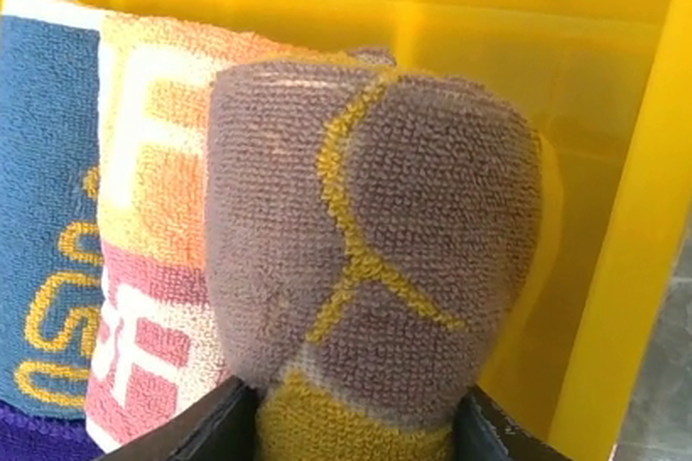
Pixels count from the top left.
1. how much distance between gripper fingers and the brown-and-yellow towel at (372, 205)
(Unit: centimetres) Answer in JSON.
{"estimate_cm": 5.8}
2. what's the forward distance to the yellow plastic tray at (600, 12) from the fingertips along the tool axis
(Unit: centimetres) Answer in JSON.
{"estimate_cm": 7.7}
3. what's the side-to-side gap from the fingers to the yellow plastic tray
(Unit: centimetres) Answer in JSON. Count left as positive.
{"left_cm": -5.8}
